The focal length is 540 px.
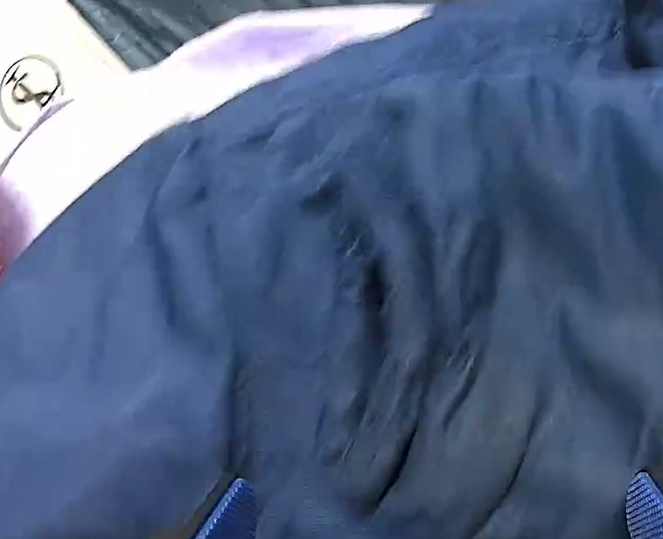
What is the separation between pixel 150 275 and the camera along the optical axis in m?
0.178

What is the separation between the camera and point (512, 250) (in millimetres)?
153

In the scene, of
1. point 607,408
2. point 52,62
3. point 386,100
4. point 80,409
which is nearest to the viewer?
point 607,408

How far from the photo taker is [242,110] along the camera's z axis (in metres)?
0.212

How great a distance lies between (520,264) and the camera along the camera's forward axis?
15.1cm

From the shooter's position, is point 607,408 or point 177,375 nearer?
point 607,408

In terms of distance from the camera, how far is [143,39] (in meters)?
1.294

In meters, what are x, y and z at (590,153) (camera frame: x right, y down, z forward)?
(0.078, -0.038, 0.150)

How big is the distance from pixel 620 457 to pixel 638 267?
5.6cm

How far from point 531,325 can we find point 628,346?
29 millimetres

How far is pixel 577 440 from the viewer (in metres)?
0.125

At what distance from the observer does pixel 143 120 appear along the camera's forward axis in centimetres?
40.1

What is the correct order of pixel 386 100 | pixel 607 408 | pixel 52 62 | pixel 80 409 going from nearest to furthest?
pixel 607 408
pixel 80 409
pixel 386 100
pixel 52 62

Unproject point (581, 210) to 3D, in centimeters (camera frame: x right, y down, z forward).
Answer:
(7.3, -1.9, 14.6)

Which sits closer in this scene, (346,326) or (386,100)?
(346,326)

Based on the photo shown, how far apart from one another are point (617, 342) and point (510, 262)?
3.9 cm

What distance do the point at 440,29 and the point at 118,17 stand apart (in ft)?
4.317

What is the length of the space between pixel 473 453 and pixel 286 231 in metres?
0.092

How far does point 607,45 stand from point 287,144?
140 mm

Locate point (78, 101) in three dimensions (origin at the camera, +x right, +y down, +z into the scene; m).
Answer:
(-0.265, -0.174, 0.489)

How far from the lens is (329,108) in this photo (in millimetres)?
198

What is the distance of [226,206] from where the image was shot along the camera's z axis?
18.5 centimetres
